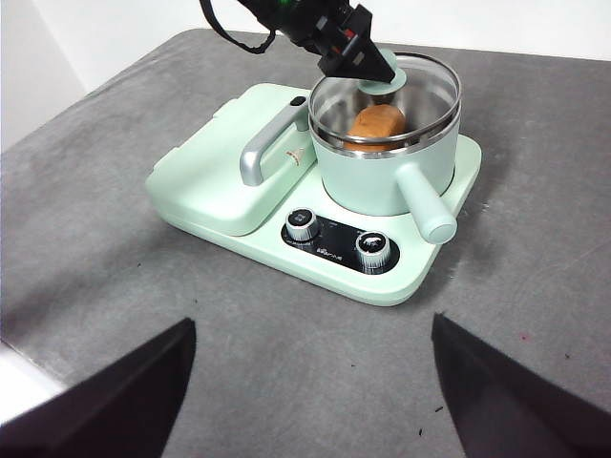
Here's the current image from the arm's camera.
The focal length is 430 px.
The black control panel at (336, 241) sits 0.448 m from the camera.
The spot at pixel (442, 427) sits 0.363 m from the camera.
The spot at pixel (404, 306) sits 0.446 m from the camera.
The spot at pixel (306, 353) sits 0.430 m from the camera.
The spot at pixel (240, 369) sits 0.431 m from the camera.
The spot at pixel (42, 372) sits 0.472 m from the camera.
